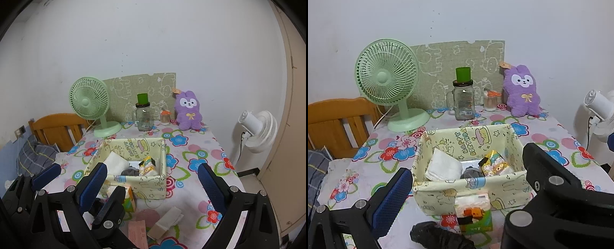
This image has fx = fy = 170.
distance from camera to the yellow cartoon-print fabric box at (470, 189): 23.3 centimeters
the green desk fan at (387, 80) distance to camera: 44.6 centimeters
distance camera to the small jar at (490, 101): 64.6 centimeters
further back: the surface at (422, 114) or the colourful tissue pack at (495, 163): the surface at (422, 114)
